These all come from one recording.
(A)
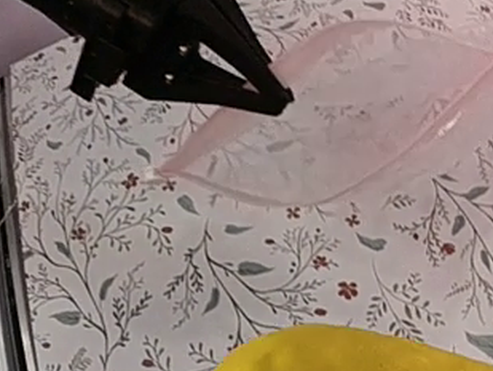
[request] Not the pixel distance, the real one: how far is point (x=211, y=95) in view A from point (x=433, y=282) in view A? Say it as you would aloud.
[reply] Ten inches
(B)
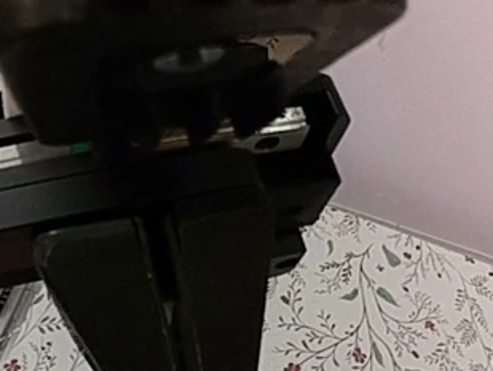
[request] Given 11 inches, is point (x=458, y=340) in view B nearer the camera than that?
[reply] Nope
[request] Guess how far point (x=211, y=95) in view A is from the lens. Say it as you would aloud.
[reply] Twelve inches
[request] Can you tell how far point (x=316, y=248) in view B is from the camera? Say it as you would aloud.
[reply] Twenty-four inches
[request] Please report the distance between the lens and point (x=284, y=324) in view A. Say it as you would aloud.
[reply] Seventeen inches
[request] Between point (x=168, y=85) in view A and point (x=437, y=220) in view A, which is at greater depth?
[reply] Point (x=437, y=220) in view A
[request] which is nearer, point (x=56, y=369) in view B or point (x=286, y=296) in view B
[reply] Point (x=56, y=369) in view B
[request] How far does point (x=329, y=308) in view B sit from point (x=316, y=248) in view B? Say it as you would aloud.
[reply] Three inches
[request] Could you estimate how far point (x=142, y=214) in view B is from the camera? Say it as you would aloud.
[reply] Four inches
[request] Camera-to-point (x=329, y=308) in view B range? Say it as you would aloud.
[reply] Twenty-two inches
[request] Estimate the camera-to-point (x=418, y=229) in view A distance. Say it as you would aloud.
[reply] Eighteen inches
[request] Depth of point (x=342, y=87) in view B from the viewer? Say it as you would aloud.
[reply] Twenty-four inches
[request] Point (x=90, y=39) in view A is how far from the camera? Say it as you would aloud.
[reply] Ten inches
